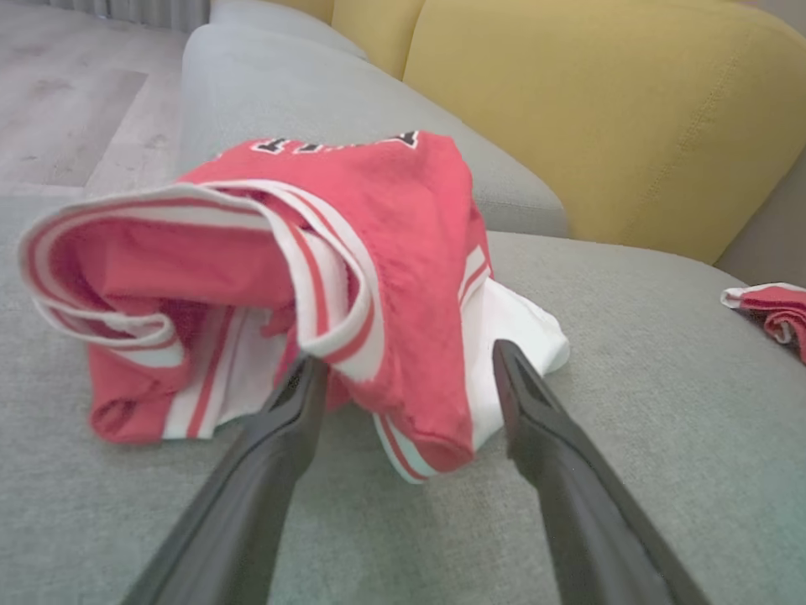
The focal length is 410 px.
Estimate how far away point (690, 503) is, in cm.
17.0
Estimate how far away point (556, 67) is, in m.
0.771
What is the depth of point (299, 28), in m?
1.550
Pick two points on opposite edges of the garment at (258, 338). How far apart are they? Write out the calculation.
True size ≈ 17.0 cm
Endpoints: (93, 398), (488, 256)
Size in pixels = √((488 - 93)² + (398 - 256)²) = 420 px
